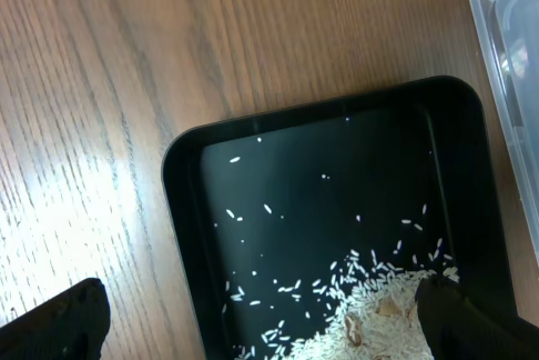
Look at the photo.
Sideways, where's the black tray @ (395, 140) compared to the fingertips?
Maybe 0.092 m right.
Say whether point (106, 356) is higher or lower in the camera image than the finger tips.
In the camera image, point (106, 356) appears lower than the finger tips.
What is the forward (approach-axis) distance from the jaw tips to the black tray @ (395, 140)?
0.158 m in the pointing direction.
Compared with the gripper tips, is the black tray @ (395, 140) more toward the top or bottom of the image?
The black tray @ (395, 140) is nearer the top of the image than the gripper tips.
